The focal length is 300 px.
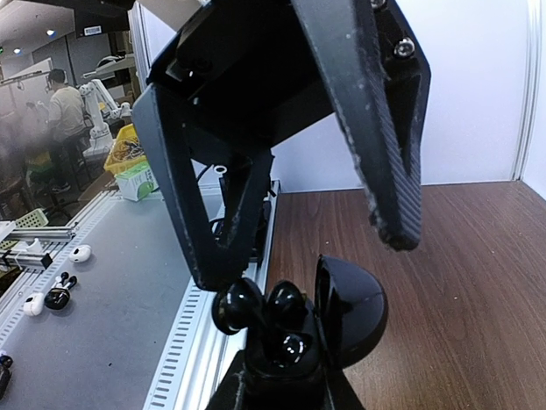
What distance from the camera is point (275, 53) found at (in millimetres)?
99

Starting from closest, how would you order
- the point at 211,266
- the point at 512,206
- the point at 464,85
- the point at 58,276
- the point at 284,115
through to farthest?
the point at 211,266 → the point at 284,115 → the point at 58,276 → the point at 512,206 → the point at 464,85

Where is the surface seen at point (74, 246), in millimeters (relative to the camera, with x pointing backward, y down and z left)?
(-598, 98, 473)

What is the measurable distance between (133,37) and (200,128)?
690 mm

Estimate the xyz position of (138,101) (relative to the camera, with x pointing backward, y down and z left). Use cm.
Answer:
(-10.0, -3.9, 5.1)

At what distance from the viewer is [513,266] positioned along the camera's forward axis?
0.39 m

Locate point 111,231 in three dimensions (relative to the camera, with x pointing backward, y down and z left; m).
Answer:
(-0.643, 0.063, 0.388)

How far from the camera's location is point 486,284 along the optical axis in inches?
14.76

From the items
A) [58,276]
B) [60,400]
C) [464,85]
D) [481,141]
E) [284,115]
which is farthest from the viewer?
[481,141]

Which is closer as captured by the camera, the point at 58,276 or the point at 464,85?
the point at 58,276

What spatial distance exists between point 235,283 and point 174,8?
0.11 m

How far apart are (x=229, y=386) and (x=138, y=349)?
37.1 cm

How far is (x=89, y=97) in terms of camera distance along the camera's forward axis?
1.10 metres

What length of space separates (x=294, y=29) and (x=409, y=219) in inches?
2.93

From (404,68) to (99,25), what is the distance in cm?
85.4

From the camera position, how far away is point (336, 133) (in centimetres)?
67.1

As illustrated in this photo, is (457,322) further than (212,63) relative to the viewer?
Yes

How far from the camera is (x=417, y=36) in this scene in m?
0.55

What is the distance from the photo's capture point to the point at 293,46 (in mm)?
96

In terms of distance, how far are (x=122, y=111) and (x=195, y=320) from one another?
3.500 feet

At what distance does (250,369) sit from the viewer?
2.71 inches

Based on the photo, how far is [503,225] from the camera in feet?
1.61

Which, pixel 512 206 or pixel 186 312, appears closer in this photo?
pixel 186 312
